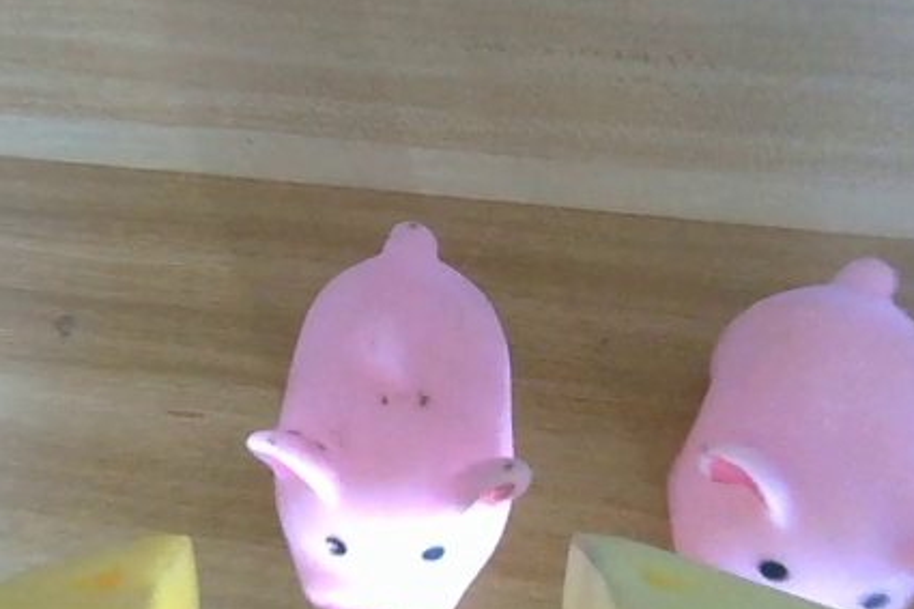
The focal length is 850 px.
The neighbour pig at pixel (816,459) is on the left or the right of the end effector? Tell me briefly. With the gripper as reference, the neighbour pig at pixel (816,459) sits to the right.
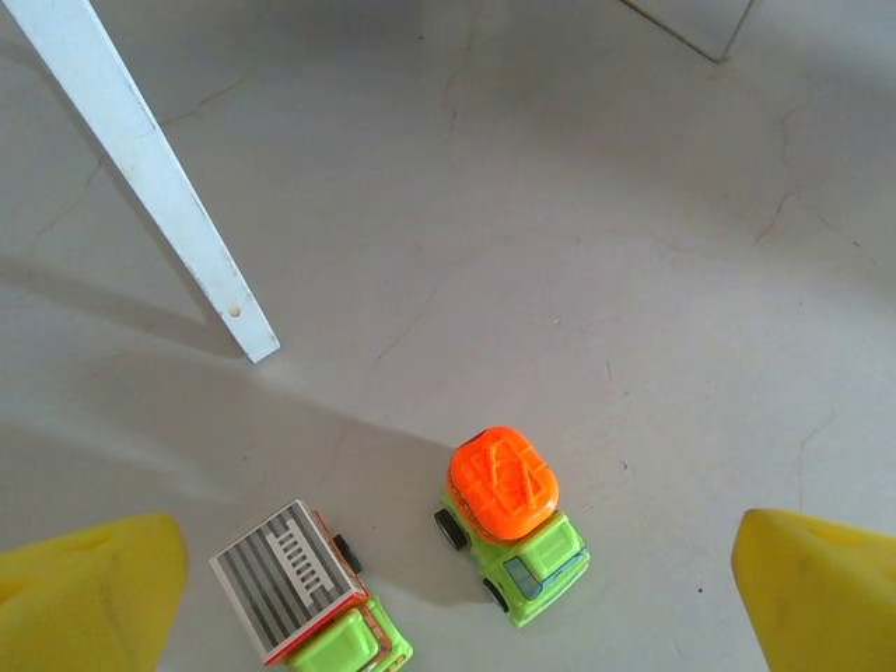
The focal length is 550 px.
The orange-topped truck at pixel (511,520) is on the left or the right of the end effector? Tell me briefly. With the gripper as reference, the orange-topped truck at pixel (511,520) sits to the right.
